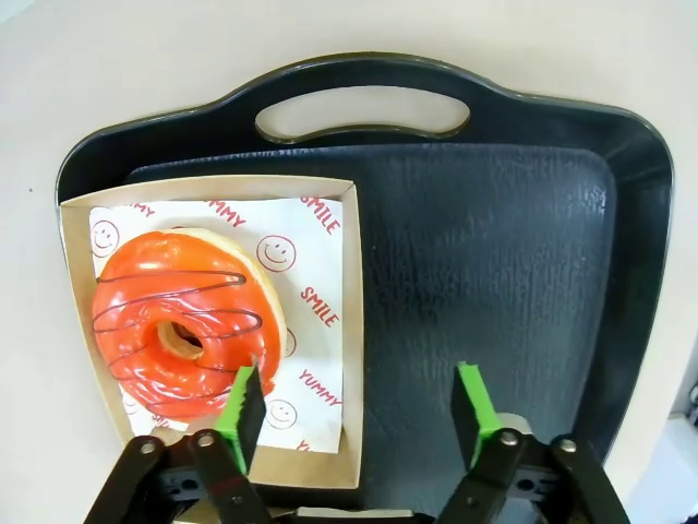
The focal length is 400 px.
Of the two, the spot at (690,248) and the spot at (527,44), which one is farther back?
It would be the spot at (690,248).
Of the two, the spot at (70,73) and the spot at (598,479), which one is farther back?
It would be the spot at (70,73).
Any idea how far the spot at (159,347) is from the spot at (598,479), in inches?
Somewhere around 6.5 inches.
I'm wondering how far the spot at (88,124) is from the spot at (70,73). Answer in inches.
Roughly 1.3 inches in a straight line.
What's the depth of the spot at (159,347) in this frame, in inches?
It's roughly 6.1 inches from the lens.
How far back from the lens is the spot at (88,124), in inches?
The depth is 6.4 inches.
